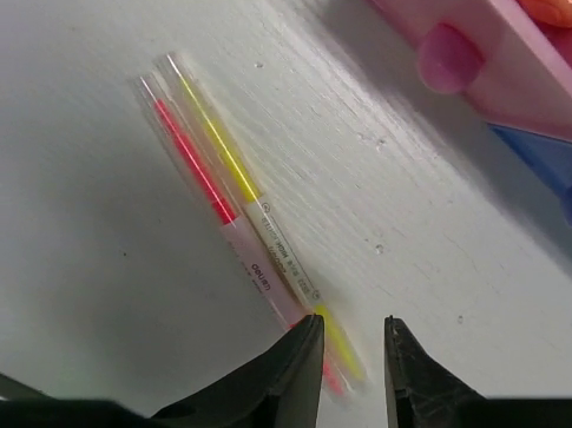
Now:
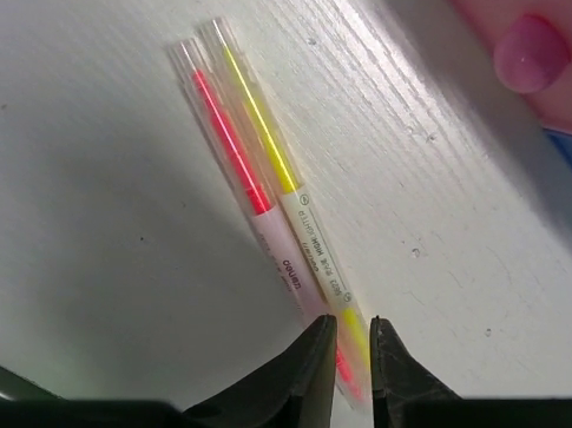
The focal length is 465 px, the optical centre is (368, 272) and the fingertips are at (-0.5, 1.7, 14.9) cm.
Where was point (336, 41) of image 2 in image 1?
[282, 62]
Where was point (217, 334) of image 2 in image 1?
[199, 337]
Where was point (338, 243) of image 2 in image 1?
[305, 245]
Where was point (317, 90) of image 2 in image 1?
[269, 107]
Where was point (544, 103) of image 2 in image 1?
[481, 100]
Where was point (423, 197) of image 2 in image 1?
[381, 196]
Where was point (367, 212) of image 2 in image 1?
[328, 215]
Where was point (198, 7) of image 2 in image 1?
[154, 45]
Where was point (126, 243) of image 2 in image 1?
[110, 259]
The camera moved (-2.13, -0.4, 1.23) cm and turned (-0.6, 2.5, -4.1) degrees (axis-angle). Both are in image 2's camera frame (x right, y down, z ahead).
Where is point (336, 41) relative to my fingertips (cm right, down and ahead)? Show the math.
In image 1: (282, 62)
Lens distortion: small
Without the rotation = (282, 62) rotated by (0.6, -2.5, 4.1) degrees = (276, 48)
Shift in x = 276 − 336 = -60 px
Pixels from centre = 276 − 368 = -92 px
Depth = (focal length × move right − pixels from centre × move ahead) ÷ shift = (465 × (-2.13) − (-92) × 1.23) ÷ (-60) = (-990.45 − (-113.16)) ÷ (-60) = -877.29 ÷ (-60) = 14.6 cm
Right of the camera = (x − centre x) × depth ÷ focal length = (336 − 368) × 14.6 ÷ 465 = -1.0 cm
Down from the camera = (y − centre y) × depth ÷ focal length = (41 − 272) × 14.6 ÷ 465 = -7.3 cm
Offset = (right, down, depth) − fingertips = (-1.0, -7.3, 14.6) − (-0.5, 1.7, 14.9) = (-0.5, -9.0, -0.3) cm
Between the fingers? no
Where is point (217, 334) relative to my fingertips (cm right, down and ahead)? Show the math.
In image 1: (199, 337)
Lens distortion: small
Without the rotation = (199, 337) rotated by (0.6, -2.5, 4.1) degrees = (172, 320)
Shift in x = 172 − 217 = -45 px
Pixels from centre = 172 − 368 = -196 px
Depth = (focal length × move right − pixels from centre × move ahead) ÷ shift = (465 × (-2.13) − (-196) × 1.23) ÷ (-45) = (-990.45 − (-241.08)) ÷ (-45) = -749.37 ÷ (-45) = 16.7 cm
Right of the camera = (x − centre x) × depth ÷ focal length = (217 − 368) × 16.7 ÷ 465 = -5.4 cm
Down from the camera = (y − centre y) × depth ÷ focal length = (334 − 272) × 16.7 ÷ 465 = 2.2 cm
Offset = (right, down, depth) − fingertips = (-5.4, 2.2, 16.7) − (-0.5, 1.7, 14.9) = (-4.9, 0.5, 1.8) cm
Between the fingers? maybe
